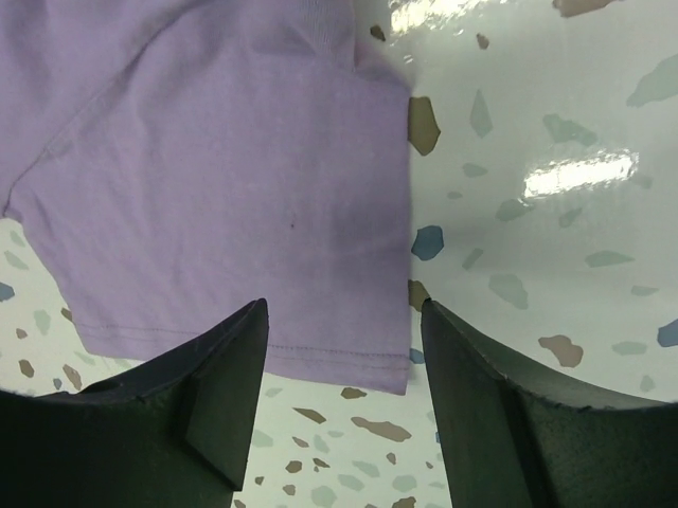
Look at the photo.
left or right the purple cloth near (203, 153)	left
